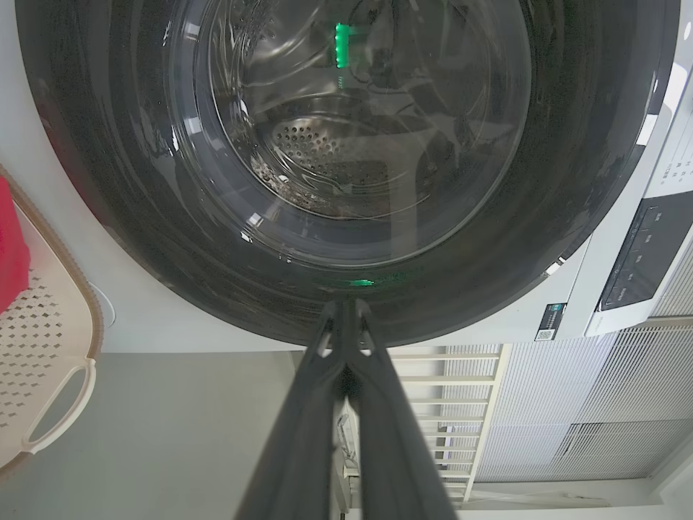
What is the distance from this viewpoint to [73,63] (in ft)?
0.839

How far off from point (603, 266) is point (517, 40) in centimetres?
25.7

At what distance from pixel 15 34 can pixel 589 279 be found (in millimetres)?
605

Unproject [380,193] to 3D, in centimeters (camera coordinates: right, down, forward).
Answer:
(3.6, -7.2, 37.6)

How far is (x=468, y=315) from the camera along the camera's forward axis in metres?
0.370

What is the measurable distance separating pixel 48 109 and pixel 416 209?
34.3 centimetres

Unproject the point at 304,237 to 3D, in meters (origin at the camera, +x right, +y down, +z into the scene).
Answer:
(-0.046, -0.024, 0.383)

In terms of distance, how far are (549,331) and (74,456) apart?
72.3cm

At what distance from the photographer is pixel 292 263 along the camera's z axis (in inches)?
14.85

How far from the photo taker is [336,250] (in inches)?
15.03

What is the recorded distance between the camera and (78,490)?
538 mm

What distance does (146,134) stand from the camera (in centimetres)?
29.6

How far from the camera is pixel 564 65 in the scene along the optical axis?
0.259m

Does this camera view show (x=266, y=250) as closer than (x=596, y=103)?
No

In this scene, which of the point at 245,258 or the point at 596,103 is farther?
the point at 245,258

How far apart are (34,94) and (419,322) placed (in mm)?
406

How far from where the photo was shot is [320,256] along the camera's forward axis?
38.0 cm

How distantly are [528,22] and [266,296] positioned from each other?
1.110 ft

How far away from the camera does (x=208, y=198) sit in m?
0.345

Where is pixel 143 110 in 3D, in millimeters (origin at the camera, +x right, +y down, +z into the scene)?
(-170, -125, 285)

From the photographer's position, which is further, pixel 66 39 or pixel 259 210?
pixel 259 210
